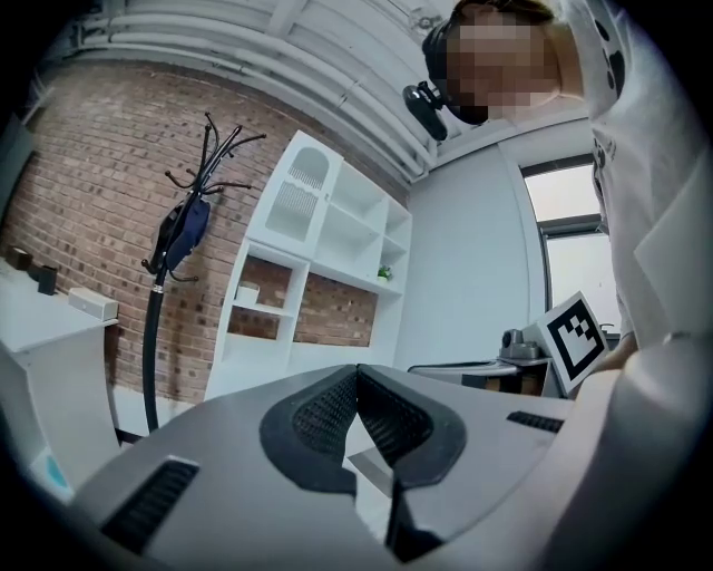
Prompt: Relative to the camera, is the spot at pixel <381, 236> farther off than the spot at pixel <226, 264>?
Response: yep

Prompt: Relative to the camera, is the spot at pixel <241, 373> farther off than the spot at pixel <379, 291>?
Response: nope

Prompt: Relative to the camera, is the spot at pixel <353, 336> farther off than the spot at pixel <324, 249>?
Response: yep

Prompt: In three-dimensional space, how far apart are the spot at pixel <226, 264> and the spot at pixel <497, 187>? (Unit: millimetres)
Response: 2019 millimetres

